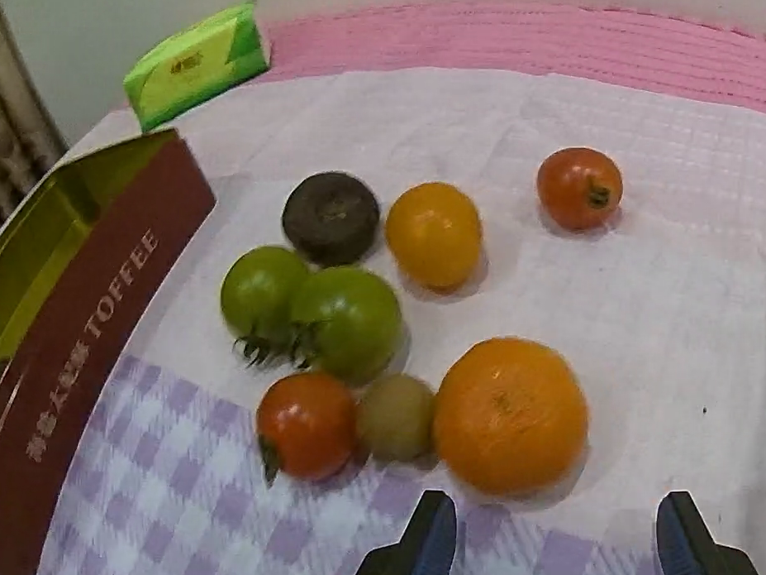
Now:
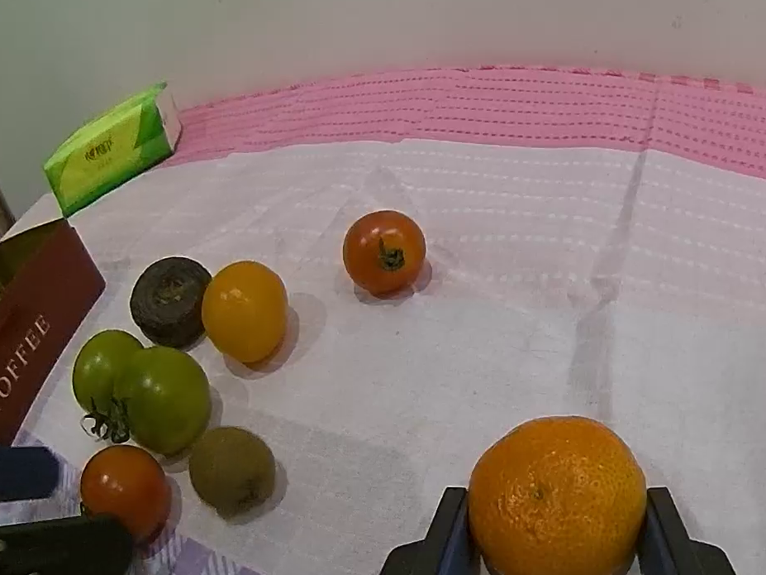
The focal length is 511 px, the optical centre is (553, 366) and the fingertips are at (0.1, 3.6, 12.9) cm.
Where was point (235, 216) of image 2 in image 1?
[374, 136]
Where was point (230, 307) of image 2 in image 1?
[428, 229]
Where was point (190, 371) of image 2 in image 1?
[384, 295]
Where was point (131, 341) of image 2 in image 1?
[293, 259]
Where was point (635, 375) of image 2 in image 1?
out of view
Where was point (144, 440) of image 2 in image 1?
[335, 367]
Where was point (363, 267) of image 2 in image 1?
[566, 202]
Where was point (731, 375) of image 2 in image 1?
out of view
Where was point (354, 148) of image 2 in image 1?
[495, 77]
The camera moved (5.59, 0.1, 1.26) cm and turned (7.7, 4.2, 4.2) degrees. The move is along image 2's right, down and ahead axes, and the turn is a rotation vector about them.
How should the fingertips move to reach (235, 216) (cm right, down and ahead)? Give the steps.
In image 1: (374, 136)
Lens distortion: too large to triangulate
Depth ≈ 23.8 cm
Right of the camera ≈ -17.9 cm
Down from the camera ≈ -8.5 cm
From the fingertips = (right, down, depth) - fingertips = (-17.9, -8.5, 23.8) - (0.1, 3.6, 12.9) = (-18.0, -12.1, 10.9) cm
Between the fingers? no
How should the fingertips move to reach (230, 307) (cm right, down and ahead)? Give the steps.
In image 1: (428, 229)
Lens distortion: too large to triangulate
Depth ≈ 14.8 cm
Right of the camera ≈ -11.0 cm
Down from the camera ≈ -2.0 cm
From the fingertips = (right, down, depth) - fingertips = (-11.0, -2.0, 14.8) - (0.1, 3.6, 12.9) = (-11.1, -5.6, 1.9) cm
Between the fingers? no
